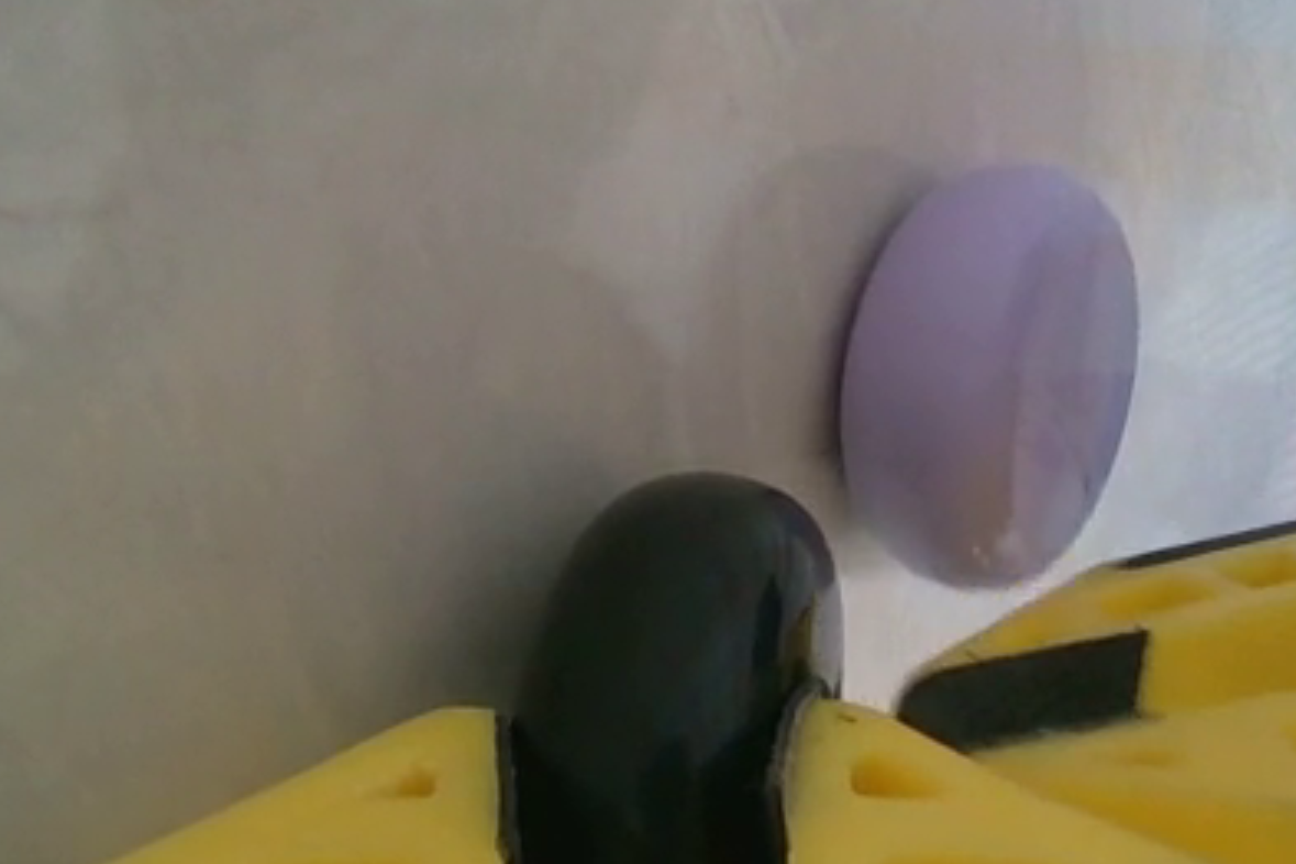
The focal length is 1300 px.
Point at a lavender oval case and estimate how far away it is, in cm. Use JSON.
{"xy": [994, 331], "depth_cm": 13.2}
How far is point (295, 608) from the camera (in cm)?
9.2
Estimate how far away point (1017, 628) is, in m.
0.120
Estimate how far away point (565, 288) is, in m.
0.108
